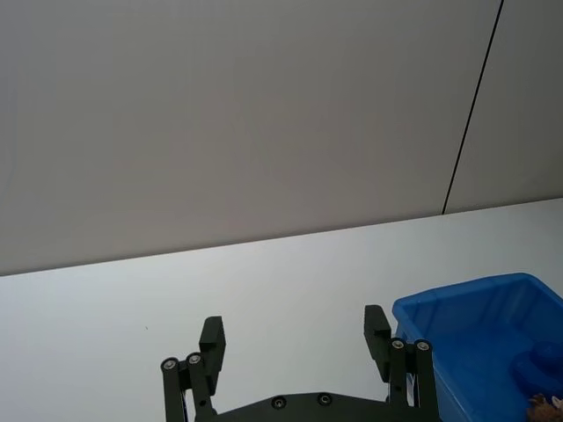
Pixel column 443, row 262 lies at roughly 0.512 metres from the camera.
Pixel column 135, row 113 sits 0.414 metres from the camera.
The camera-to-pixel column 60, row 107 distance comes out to 0.390 metres.
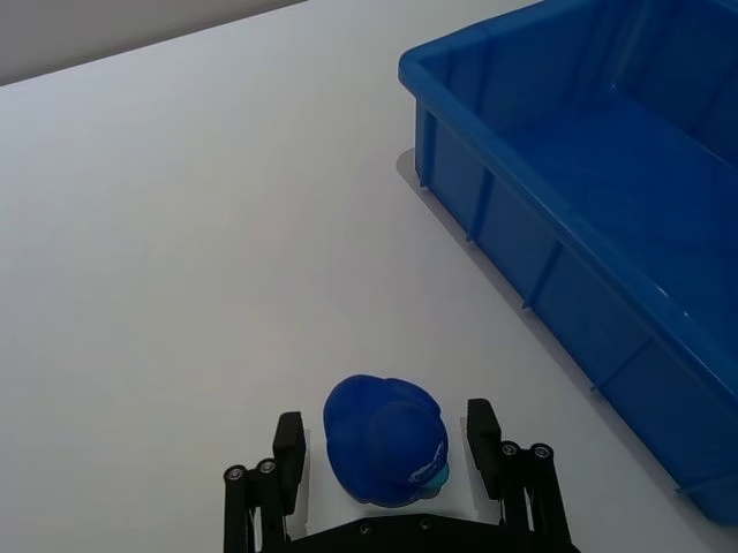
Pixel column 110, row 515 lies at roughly 0.169 metres from the camera.
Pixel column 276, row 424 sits 0.188 metres from the camera.
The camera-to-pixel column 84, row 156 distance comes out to 0.282 metres.
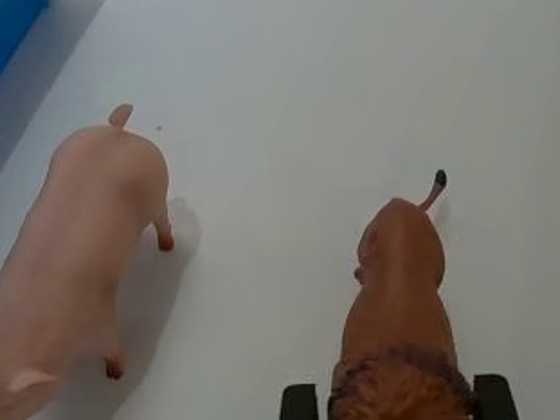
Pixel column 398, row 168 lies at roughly 0.253 metres from the camera.
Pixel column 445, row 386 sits 0.153 metres from the camera.
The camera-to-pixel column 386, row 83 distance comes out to 0.275 metres.
